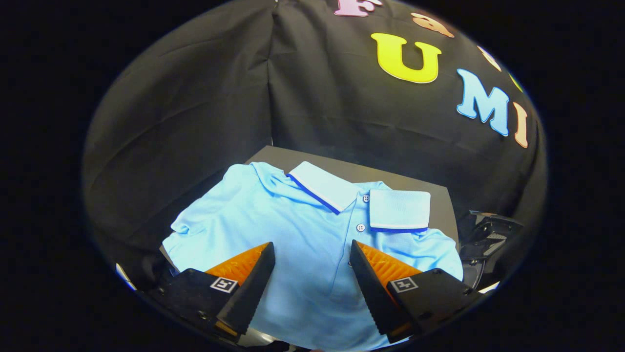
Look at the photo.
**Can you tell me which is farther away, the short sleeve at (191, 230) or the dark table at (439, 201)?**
the dark table

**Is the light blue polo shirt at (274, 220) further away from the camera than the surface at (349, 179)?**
no

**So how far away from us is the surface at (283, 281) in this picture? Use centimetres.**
11.8 centimetres

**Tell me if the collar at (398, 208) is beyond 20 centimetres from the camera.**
no

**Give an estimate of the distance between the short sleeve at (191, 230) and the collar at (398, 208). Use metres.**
0.248 metres

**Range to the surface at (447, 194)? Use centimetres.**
21.2 centimetres

